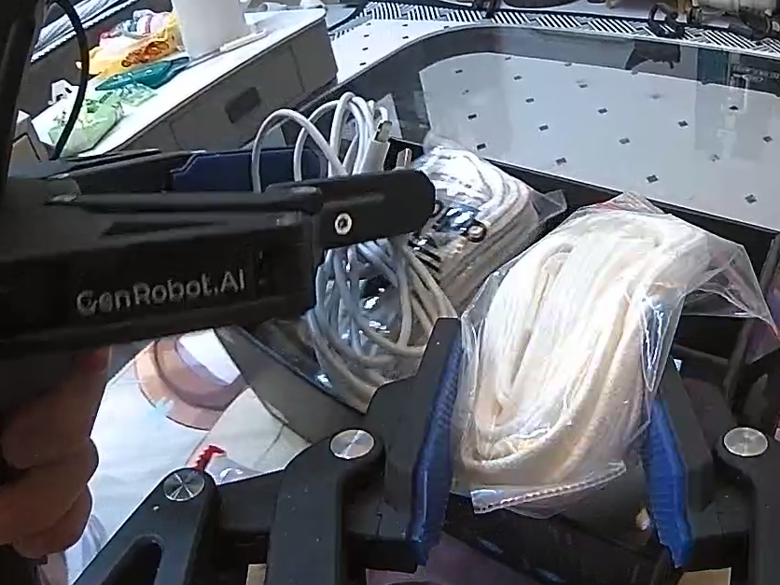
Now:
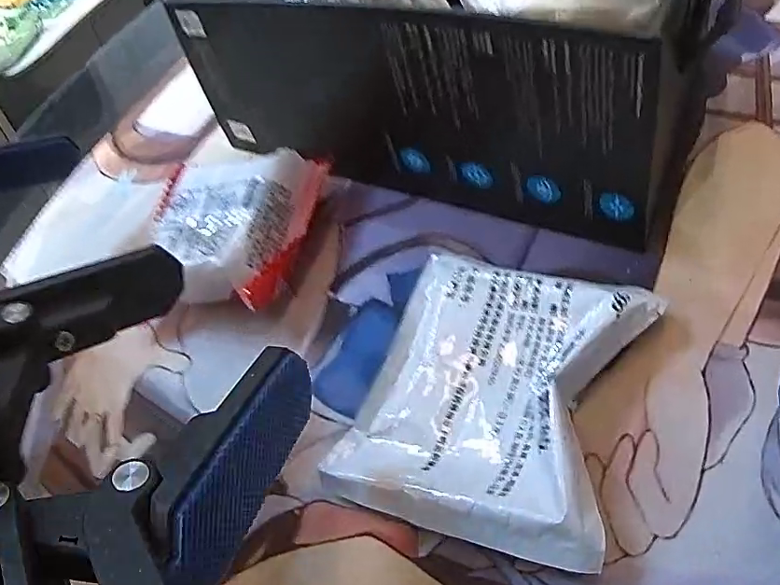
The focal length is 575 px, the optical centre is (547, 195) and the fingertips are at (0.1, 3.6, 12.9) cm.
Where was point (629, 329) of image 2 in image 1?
out of view
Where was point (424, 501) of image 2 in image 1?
out of view
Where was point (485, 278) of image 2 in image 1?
out of view
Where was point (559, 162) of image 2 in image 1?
[562, 571]
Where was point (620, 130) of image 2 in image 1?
[616, 582]
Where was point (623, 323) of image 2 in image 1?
out of view
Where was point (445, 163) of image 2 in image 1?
[461, 527]
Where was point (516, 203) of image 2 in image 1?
[524, 570]
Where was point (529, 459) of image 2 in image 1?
out of view
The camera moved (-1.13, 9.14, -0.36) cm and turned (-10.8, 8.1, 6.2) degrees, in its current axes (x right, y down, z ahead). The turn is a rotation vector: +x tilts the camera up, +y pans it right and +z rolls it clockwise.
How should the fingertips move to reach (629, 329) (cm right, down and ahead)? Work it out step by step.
Same point in image 1: out of view, so can't triangulate
Depth by eye ≈ 14.1 cm
Right of the camera = (x - centre x) · depth / focal length = (629 - 547) · 14.1 / 575 = 2.0 cm
Down from the camera = (y - centre y) · depth / focal length = (329 - 195) · 14.1 / 575 = 3.3 cm
From the fingertips = (right, down, depth) - fingertips = (2.0, 3.3, 14.1) - (0.1, 3.6, 12.9) = (1.9, -0.3, 1.2) cm
Between the fingers? maybe
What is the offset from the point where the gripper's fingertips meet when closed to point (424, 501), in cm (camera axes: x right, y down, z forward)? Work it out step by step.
Same point in image 1: out of view, so can't triangulate
Depth by eye ≈ 11.2 cm
Right of the camera ≈ -2.7 cm
Down from the camera ≈ 6.8 cm
From the fingertips = (right, down, depth) - fingertips = (-2.7, 6.8, 11.2) - (0.1, 3.6, 12.9) = (-2.8, 3.2, -1.7) cm
Between the fingers? no
